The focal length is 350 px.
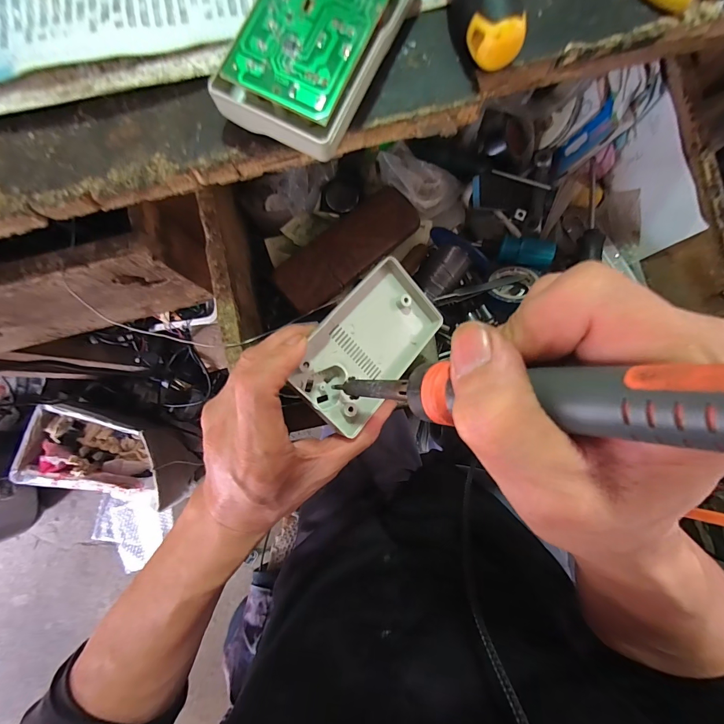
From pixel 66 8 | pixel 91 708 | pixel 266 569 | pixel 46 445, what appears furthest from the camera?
pixel 46 445

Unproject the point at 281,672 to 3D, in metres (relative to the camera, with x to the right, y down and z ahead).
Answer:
(-0.059, 0.227, 0.259)

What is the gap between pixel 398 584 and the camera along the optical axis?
0.973ft

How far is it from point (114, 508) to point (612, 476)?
3.865 feet

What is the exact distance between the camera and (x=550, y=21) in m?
0.192

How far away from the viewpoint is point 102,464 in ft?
2.713

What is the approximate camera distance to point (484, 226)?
37.2 cm

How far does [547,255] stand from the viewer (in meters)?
0.331

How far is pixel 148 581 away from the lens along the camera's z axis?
0.817ft

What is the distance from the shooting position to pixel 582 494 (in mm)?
101

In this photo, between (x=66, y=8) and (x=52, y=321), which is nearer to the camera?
(x=66, y=8)

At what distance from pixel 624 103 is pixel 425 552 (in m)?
0.421

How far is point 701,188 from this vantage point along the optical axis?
10.78 inches

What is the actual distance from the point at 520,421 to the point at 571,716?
22.7 centimetres

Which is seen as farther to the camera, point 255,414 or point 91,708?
point 91,708

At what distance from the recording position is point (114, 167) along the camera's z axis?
0.610ft

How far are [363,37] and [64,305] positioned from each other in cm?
31.1

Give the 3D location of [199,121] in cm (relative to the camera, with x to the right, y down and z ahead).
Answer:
(-8.6, -12.7, 18.7)

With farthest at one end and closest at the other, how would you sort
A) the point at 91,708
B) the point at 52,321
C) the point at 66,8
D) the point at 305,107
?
the point at 52,321
the point at 91,708
the point at 66,8
the point at 305,107

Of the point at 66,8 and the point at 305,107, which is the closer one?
the point at 305,107

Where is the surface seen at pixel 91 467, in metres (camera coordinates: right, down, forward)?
(-0.630, 0.246, 0.825)

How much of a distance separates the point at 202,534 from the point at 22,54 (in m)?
0.288

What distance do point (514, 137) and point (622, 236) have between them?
151mm
